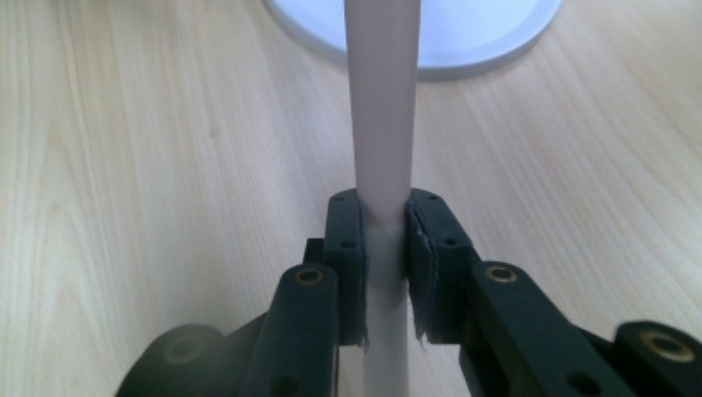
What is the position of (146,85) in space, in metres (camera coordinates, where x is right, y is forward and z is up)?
(-0.115, 0.201, 0.064)

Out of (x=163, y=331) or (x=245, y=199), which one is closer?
(x=163, y=331)

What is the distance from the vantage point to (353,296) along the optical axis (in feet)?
0.251

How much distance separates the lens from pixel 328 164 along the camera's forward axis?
0.188 metres

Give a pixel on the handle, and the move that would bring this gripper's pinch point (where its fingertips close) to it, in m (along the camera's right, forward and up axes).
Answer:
(381, 100), offset (-0.002, -0.036, 0.027)

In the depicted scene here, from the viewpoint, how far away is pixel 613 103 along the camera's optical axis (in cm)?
21.2

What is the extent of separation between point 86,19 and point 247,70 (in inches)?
4.19

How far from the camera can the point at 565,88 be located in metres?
0.214

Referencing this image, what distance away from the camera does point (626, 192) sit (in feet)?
0.626

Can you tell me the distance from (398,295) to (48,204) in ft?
0.585

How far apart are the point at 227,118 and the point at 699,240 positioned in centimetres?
25.4

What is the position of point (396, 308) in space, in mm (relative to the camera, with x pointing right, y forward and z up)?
(12, 97, -30)

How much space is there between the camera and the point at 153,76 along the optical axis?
8.00 inches

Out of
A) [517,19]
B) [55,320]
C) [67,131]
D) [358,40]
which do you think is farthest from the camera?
[517,19]

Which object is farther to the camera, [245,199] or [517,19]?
[517,19]

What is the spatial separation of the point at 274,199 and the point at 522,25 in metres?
0.180

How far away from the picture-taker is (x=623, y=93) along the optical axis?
0.215m

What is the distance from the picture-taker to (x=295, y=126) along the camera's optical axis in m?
0.195
